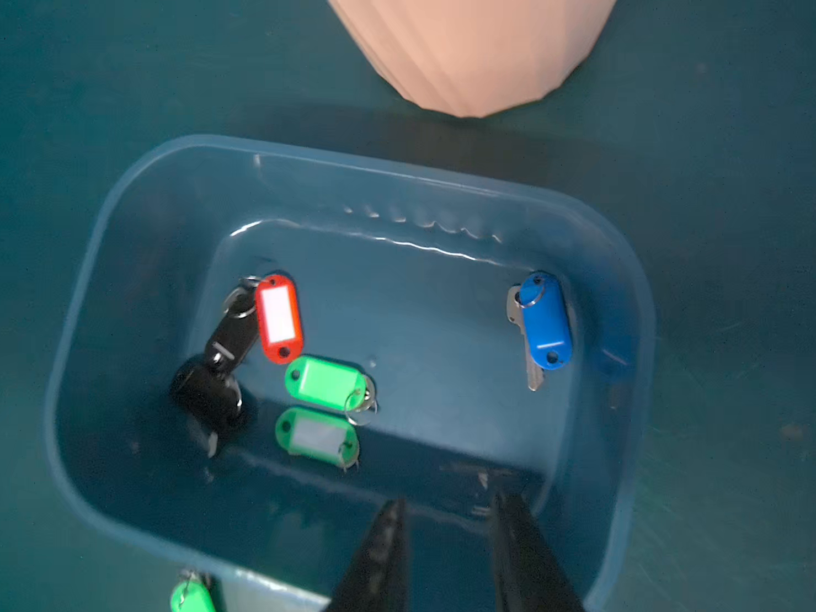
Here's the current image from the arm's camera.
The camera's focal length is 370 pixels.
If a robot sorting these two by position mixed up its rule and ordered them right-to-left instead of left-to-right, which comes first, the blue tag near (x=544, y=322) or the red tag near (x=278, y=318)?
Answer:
the blue tag
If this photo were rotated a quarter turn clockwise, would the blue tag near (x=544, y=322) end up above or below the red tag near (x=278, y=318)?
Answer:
below
